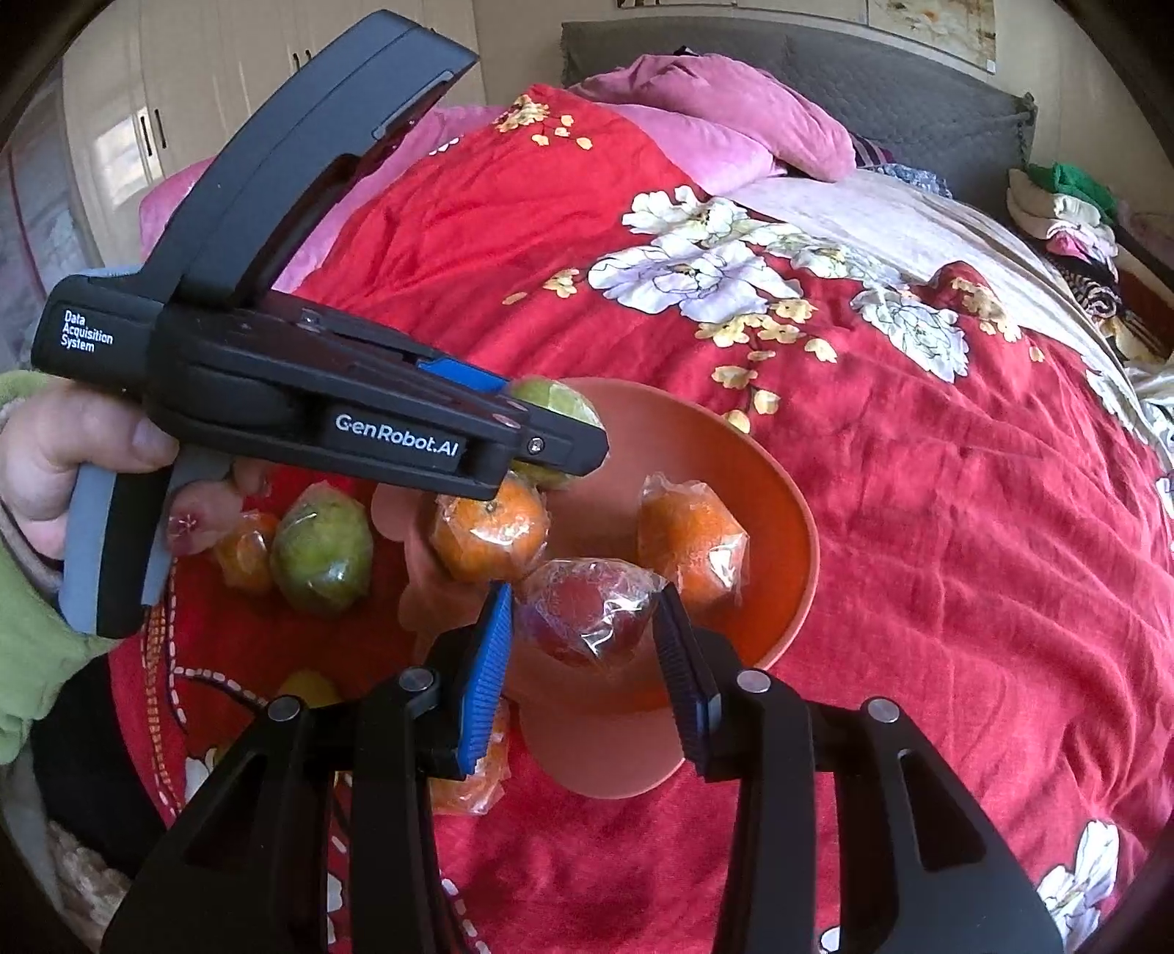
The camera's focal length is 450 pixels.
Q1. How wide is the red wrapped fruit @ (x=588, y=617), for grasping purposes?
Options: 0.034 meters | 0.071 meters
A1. 0.034 meters

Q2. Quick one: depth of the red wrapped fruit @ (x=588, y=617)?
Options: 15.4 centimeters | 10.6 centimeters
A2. 10.6 centimeters

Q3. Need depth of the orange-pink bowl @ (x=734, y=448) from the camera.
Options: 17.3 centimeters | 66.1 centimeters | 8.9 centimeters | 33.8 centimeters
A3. 17.3 centimeters

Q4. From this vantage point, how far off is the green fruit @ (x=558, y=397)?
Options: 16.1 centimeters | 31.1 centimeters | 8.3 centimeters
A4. 16.1 centimeters

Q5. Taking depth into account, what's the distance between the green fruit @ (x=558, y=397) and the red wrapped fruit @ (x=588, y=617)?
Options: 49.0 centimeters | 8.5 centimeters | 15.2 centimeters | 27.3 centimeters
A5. 8.5 centimeters

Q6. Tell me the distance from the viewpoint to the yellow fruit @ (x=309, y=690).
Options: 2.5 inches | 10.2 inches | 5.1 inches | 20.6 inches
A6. 5.1 inches

